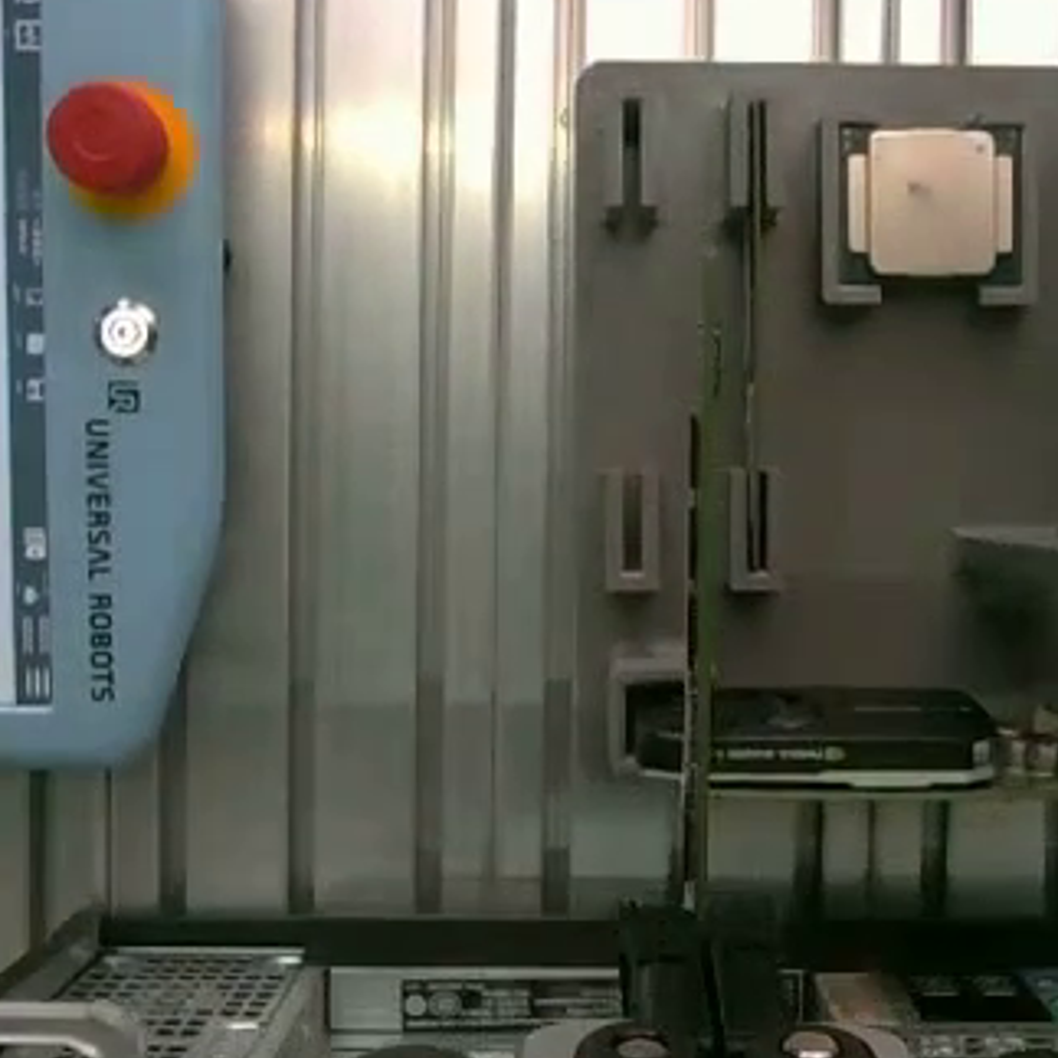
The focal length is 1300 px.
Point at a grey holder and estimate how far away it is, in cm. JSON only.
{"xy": [96, 1033], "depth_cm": 26.5}
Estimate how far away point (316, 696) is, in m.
0.399
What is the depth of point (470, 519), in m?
0.400
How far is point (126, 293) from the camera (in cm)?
35.7
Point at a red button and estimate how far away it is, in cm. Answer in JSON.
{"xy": [109, 142], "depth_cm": 33.5}
